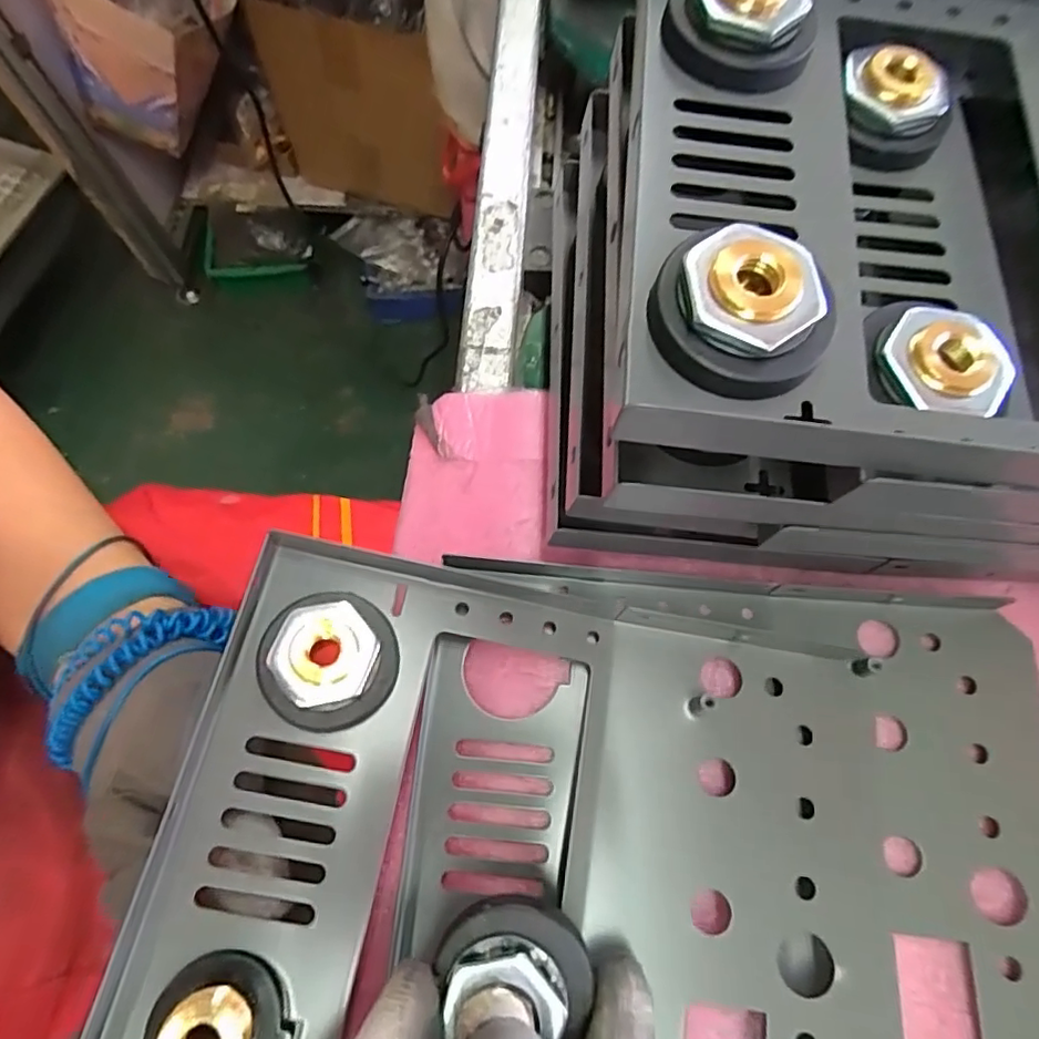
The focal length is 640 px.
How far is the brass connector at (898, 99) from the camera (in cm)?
16.9
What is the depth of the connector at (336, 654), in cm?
17.7
